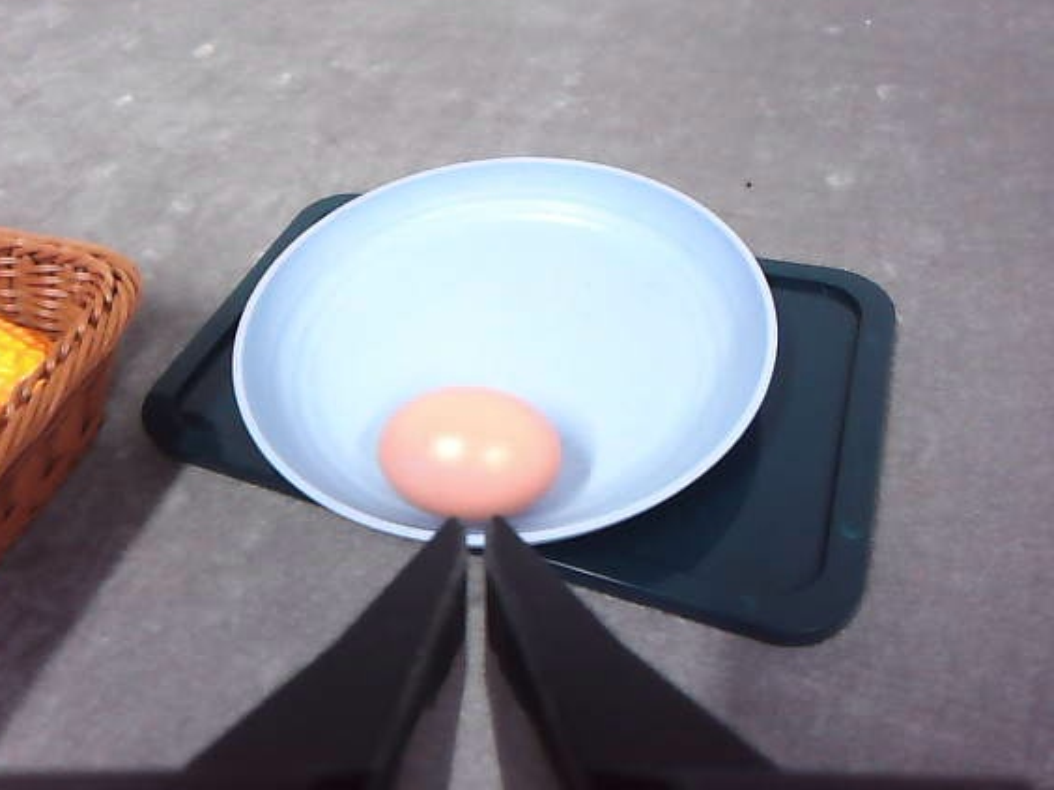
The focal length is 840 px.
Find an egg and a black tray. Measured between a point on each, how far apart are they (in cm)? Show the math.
Egg: pixel (462, 452), depth ≈ 25.5 cm
Black tray: pixel (757, 551), depth ≈ 26.6 cm
Offset in the image plane ≈ 9.8 cm
Depth offset = 26.6 - 25.5 = 1.1 cm
Straight-line distance = sqrt(offset in the image plane^2 + depth offset^2) = sqrt(9.8^2 + 1.1^2) = 9.9 cm
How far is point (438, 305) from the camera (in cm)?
35.5
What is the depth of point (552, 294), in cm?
35.2
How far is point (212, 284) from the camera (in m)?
0.40
